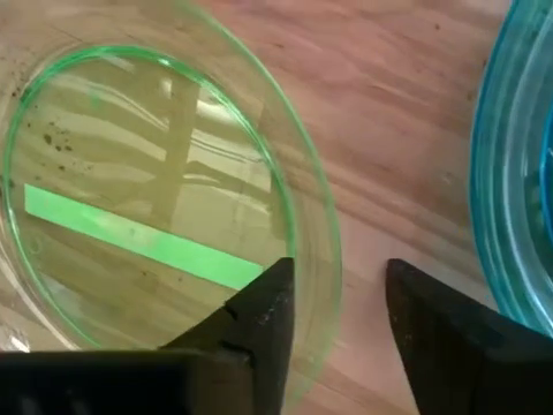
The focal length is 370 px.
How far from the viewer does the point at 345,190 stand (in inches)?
4.19

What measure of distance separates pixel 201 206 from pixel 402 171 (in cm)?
6.6

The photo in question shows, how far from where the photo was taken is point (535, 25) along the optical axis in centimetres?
7.9

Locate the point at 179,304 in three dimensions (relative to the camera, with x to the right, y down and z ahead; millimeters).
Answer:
(-35, 36, 141)

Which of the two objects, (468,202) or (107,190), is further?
(107,190)

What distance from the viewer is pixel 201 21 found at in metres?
0.111

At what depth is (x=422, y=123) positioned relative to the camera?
0.309ft

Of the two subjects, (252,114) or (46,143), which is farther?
(46,143)

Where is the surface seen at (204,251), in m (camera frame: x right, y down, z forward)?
(-0.024, 0.015, 0.131)

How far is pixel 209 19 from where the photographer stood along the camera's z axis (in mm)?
110

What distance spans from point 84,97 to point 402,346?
5.05 inches

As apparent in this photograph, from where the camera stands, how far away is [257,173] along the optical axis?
4.57 inches

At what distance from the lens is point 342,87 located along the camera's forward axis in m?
0.100

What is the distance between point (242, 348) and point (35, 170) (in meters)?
0.132

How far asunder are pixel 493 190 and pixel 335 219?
0.043 meters

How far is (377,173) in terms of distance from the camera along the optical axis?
10.2cm

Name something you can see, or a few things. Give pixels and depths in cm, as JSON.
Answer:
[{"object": "green plate", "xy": [133, 208], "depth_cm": 13.8}]

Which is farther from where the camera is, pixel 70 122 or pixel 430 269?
pixel 70 122
